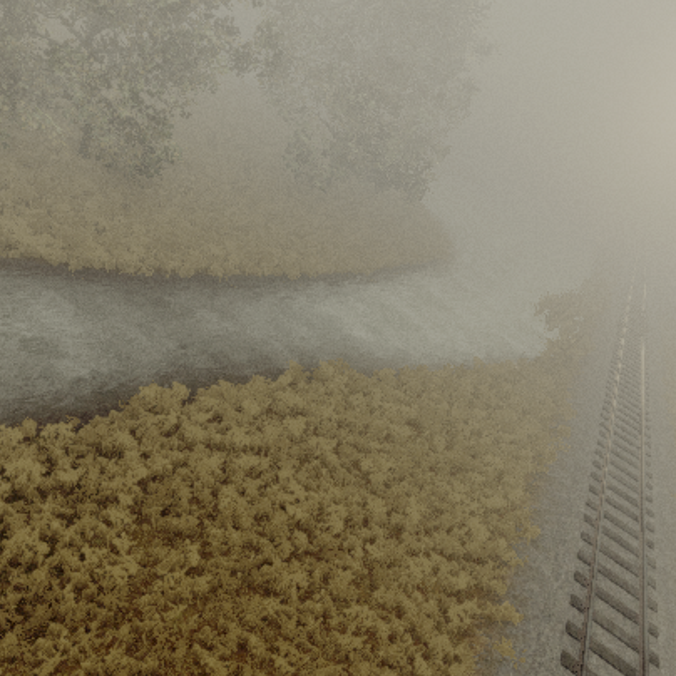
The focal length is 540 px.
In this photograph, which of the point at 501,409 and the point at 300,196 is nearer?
the point at 501,409

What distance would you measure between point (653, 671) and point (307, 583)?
8.92 meters

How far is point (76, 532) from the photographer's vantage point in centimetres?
1063

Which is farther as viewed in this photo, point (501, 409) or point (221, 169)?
point (221, 169)

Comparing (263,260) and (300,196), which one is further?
(300,196)

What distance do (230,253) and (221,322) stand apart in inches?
202

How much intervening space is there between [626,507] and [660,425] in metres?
10.7

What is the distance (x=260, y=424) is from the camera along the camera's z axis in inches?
596

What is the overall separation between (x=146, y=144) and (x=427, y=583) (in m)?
20.3

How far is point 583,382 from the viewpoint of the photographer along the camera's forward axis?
88.3 ft

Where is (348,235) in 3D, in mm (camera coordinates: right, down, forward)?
(791, -5942, 32001)

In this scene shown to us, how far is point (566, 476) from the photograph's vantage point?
1836cm

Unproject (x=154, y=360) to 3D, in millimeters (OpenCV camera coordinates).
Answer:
(-5284, 721, 16165)

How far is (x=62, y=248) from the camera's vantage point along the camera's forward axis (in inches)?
759

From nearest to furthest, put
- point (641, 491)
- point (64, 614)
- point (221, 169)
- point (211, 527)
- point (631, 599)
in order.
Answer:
point (64, 614)
point (211, 527)
point (631, 599)
point (641, 491)
point (221, 169)

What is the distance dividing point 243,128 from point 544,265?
30.1m

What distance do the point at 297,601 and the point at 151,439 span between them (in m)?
5.18

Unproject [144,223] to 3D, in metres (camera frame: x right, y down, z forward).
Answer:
(-7.59, -4.49, 22.48)

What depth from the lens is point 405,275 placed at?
31559mm

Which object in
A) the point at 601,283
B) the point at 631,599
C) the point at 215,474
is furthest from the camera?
the point at 601,283

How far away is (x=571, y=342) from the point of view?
2853cm

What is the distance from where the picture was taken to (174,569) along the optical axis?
10.4m
